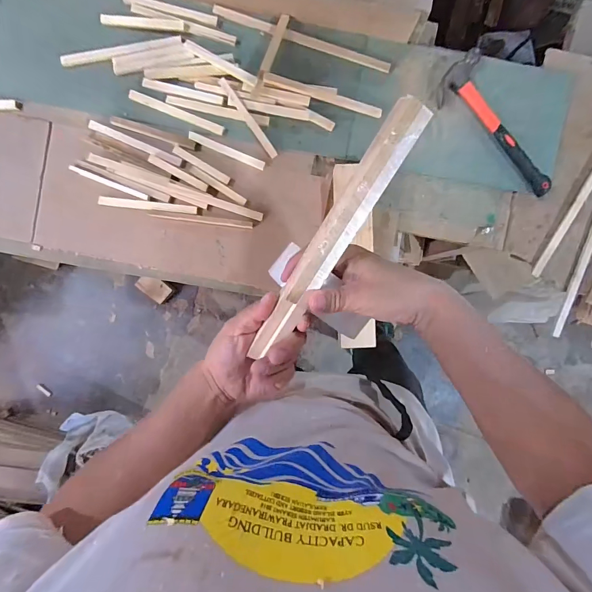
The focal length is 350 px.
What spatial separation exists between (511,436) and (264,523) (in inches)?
9.12

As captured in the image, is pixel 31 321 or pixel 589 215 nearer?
pixel 589 215

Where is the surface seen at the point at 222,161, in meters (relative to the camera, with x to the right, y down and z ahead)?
(-0.127, -0.232, 0.607)

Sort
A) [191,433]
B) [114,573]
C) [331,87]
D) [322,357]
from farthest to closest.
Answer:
[322,357] > [331,87] > [191,433] > [114,573]

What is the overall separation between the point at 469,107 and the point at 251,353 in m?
0.578

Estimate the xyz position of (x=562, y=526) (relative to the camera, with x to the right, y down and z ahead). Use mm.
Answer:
(195, 168, 253)

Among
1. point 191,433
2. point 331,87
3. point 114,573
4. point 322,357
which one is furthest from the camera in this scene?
point 322,357

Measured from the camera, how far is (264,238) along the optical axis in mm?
622

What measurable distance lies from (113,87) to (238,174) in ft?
0.817

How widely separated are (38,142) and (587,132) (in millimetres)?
979

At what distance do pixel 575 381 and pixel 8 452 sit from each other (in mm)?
2245

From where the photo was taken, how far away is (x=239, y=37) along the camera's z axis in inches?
23.49

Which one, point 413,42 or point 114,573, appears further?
point 413,42

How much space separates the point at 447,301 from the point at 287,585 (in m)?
0.258

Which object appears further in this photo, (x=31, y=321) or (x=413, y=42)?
(x=31, y=321)

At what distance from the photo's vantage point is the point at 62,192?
60.6 centimetres

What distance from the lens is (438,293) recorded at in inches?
13.28

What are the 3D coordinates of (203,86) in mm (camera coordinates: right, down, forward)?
(-156, -353, 593)

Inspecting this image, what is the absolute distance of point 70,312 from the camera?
1456 mm

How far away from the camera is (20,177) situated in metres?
0.595

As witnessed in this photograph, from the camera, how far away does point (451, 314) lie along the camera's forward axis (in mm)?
334

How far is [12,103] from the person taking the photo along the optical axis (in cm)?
59.6

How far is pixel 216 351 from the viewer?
0.363 metres
